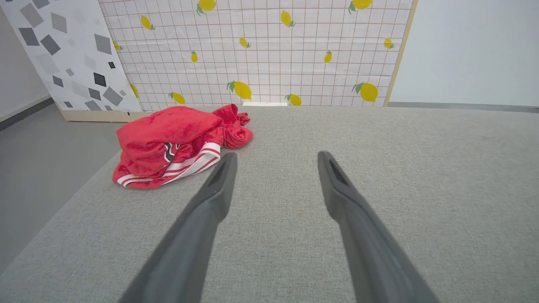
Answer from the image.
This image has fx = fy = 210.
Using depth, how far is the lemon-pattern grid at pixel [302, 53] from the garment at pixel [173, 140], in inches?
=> approx. 29.5 in
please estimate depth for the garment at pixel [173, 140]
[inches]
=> approx. 10.4 in
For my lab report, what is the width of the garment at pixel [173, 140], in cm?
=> approx. 9.7 cm
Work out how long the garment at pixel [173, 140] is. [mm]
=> approx. 221 mm
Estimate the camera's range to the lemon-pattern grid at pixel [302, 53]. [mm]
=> approx. 858 mm
